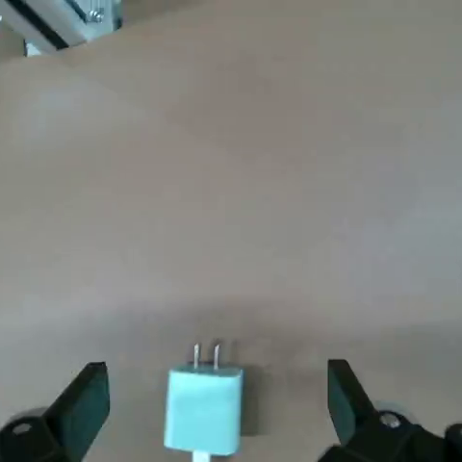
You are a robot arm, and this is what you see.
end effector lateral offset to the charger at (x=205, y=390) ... 12mm to the left
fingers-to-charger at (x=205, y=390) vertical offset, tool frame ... 42mm down
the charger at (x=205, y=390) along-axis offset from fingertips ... 52mm
